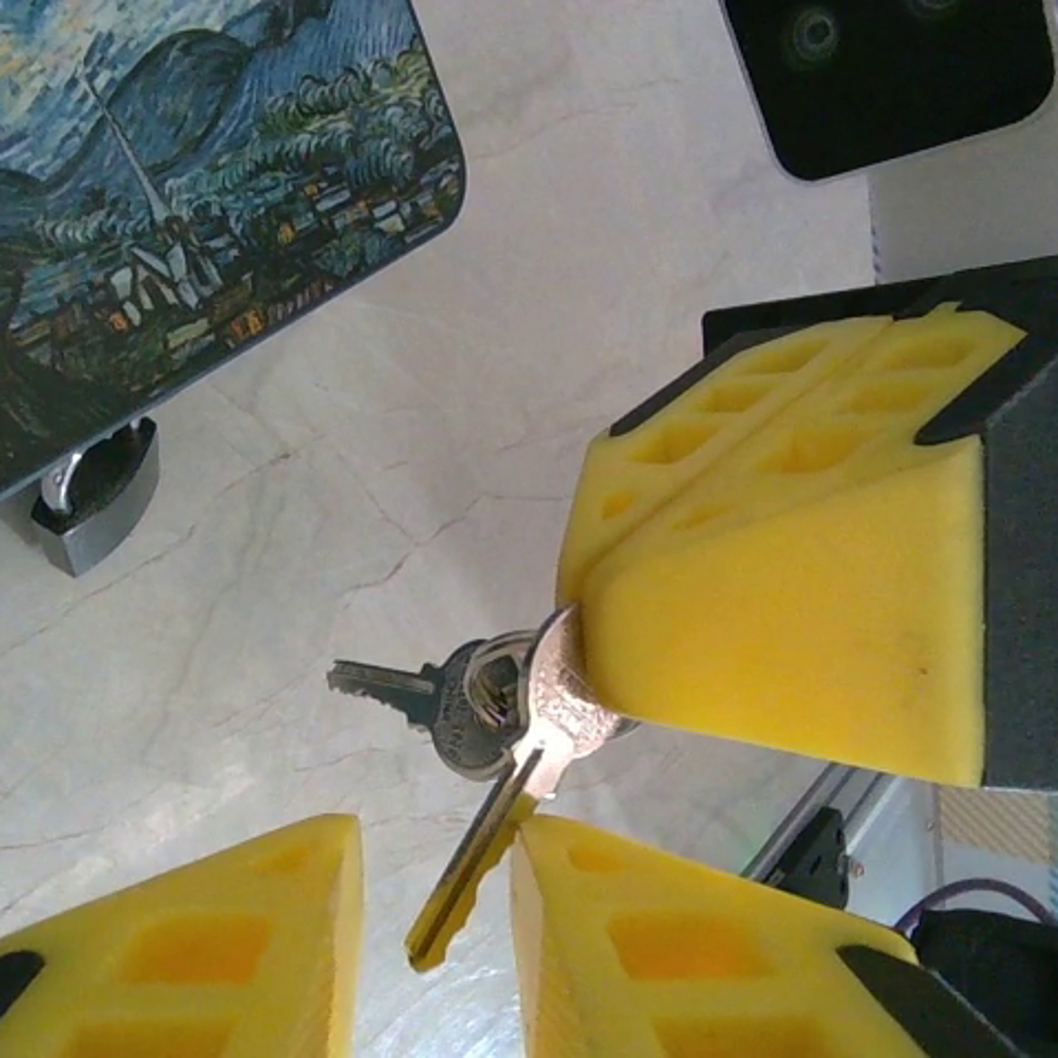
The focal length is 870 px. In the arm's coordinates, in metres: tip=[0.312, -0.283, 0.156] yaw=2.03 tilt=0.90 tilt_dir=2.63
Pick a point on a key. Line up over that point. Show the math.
Key: pixel (567, 726)
Going straight down, the gripper lands at: (437, 859)
Gap right in the picture ≈ 0.006 m
Gap up in the picture ≈ 0.015 m
Picture right, in the arm's axes = (cos(yaw), sin(yaw)) = (cos(2.03), sin(2.03)) = (-0.443, 0.896)
Picture up, in the arm's axes = (-sin(yaw), cos(yaw)) = (-0.896, -0.443)
Move = gap right × picture right + gap up × picture up = 0.006 × (-0.443, 0.896) + 0.015 × (-0.896, -0.443) = (-0.016, -0.001) m
New position = tip + move = (0.312, -0.283) + (-0.016, -0.001) = (0.296, -0.284) m
Length of the move = √((-0.016)² + (-0.001)²) = 0.016 m
Lined up already (within 0.02 m)? 0.016 < 0.02, so yes
